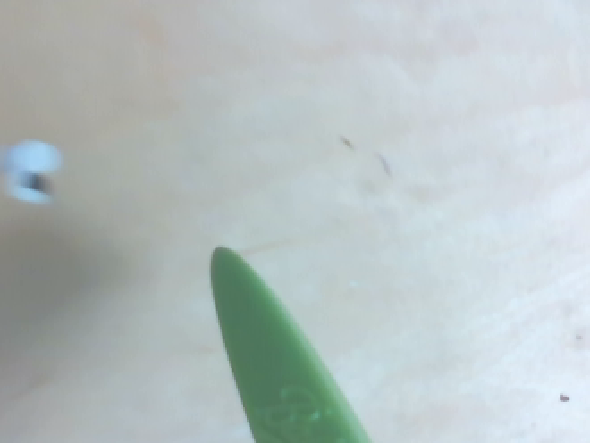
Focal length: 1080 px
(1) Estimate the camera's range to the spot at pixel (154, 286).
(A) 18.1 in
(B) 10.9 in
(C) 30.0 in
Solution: B
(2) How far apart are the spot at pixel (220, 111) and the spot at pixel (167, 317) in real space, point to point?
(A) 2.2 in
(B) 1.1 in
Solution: A
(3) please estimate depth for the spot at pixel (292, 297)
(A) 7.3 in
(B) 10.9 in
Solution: B
